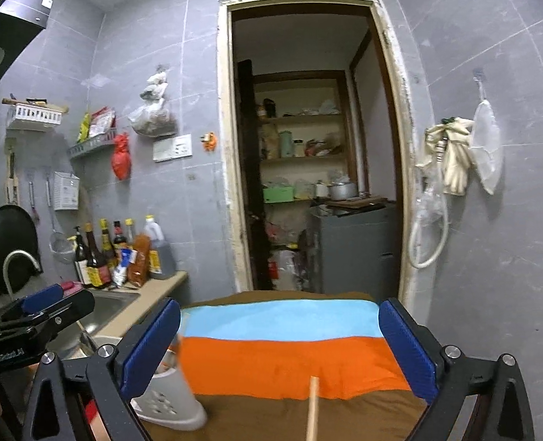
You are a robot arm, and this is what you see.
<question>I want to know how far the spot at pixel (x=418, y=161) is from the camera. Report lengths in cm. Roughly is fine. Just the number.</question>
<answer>76</answer>
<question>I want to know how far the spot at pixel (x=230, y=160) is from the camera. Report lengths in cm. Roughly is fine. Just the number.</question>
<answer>88</answer>
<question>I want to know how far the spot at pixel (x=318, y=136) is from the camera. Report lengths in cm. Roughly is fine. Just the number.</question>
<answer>212</answer>
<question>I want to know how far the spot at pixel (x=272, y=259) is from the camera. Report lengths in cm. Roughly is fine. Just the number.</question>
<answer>190</answer>
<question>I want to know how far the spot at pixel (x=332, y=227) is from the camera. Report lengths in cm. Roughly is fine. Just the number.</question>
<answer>123</answer>
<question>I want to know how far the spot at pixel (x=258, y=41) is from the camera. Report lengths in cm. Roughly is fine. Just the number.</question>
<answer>148</answer>
